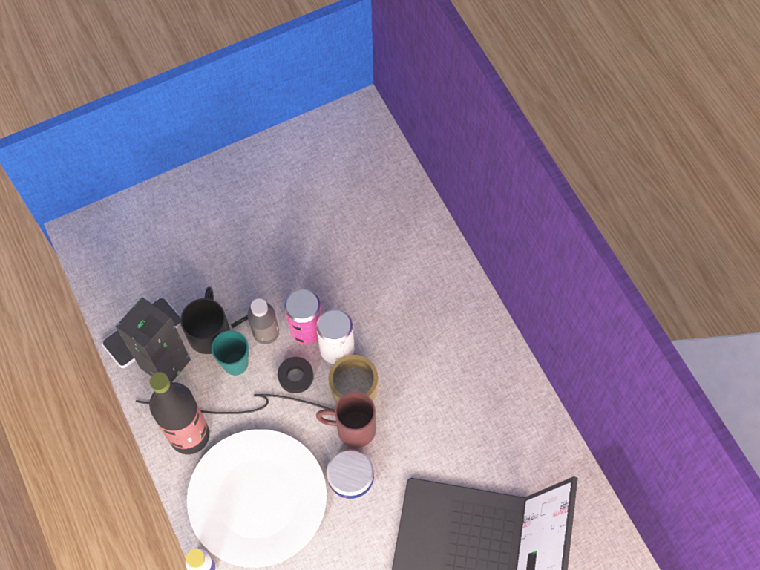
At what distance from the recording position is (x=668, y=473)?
175.9cm

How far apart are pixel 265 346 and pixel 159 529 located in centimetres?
88.7

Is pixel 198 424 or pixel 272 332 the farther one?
pixel 272 332

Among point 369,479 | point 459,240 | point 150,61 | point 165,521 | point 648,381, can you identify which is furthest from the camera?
point 150,61

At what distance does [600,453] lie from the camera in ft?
6.714

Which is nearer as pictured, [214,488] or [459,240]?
[214,488]

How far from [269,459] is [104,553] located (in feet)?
3.089

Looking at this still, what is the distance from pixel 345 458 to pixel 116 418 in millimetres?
1100

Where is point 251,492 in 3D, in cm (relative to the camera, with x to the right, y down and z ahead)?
(-23.2, 37.5, 206.6)

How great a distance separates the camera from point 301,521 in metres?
2.038

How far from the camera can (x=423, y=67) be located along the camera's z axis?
2.042m

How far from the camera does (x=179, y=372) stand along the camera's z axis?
2161 millimetres

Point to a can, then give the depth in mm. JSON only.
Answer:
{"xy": [303, 315], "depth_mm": 2078}

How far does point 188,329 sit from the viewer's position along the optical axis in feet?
7.184

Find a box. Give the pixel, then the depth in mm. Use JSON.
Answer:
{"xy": [154, 340], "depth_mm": 1973}

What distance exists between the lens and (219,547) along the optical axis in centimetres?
201.7

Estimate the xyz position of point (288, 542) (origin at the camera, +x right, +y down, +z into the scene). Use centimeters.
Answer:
(-16.2, 45.5, 202.1)

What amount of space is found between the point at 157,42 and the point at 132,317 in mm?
1679

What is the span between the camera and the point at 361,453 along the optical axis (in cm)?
206.4
